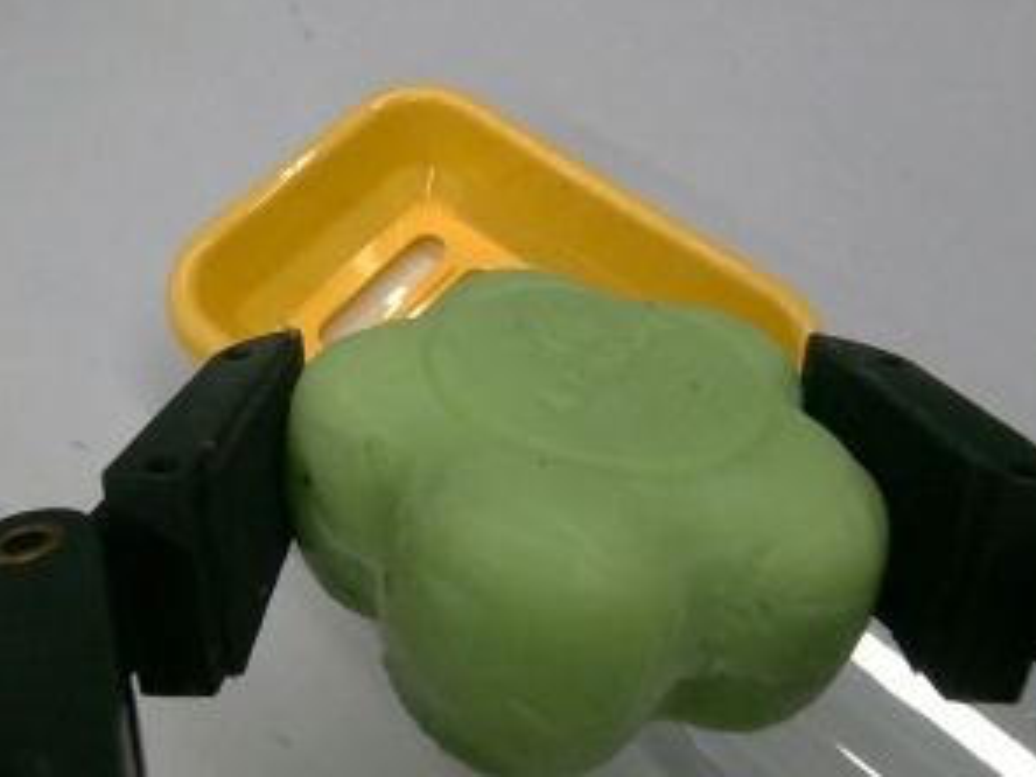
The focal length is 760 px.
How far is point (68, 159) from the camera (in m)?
0.231
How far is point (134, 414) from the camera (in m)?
0.189
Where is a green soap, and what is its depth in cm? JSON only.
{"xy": [593, 519], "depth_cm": 6.3}
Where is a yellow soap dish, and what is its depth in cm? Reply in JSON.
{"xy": [428, 197], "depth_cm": 20.7}
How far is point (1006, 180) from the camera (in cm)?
22.5
